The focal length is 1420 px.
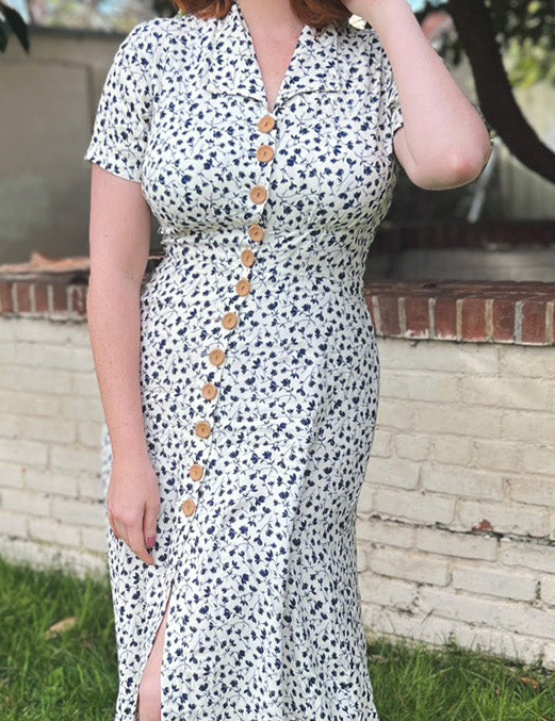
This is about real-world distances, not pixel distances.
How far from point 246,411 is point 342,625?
386mm

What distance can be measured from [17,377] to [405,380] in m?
1.41

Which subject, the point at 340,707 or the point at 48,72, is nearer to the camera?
the point at 340,707

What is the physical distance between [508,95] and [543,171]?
0.31 m

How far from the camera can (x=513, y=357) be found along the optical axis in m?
3.46

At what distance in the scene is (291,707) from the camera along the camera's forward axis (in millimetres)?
2226

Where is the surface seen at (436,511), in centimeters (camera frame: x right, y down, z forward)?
(41, 39, 365)

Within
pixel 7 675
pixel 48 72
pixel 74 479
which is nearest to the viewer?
pixel 7 675

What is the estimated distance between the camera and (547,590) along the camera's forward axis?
11.4ft

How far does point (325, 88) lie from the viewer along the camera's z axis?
7.26 ft

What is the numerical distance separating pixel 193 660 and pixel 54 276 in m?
2.66

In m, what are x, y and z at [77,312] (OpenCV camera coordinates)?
(-0.60, -0.14, 4.26)

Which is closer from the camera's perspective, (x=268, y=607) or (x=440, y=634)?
(x=268, y=607)

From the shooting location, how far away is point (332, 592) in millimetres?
2243

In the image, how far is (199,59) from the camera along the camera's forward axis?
2247 mm

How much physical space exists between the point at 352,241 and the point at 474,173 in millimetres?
228

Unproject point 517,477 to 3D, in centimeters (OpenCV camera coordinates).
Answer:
(59, 29, 350)

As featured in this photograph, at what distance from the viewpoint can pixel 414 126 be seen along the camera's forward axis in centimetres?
214

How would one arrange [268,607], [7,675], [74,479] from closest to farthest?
[268,607] < [7,675] < [74,479]

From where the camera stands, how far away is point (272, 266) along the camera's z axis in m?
2.21

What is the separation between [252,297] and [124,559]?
474 mm

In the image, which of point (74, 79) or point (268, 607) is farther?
point (74, 79)

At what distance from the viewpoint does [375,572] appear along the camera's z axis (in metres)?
3.80
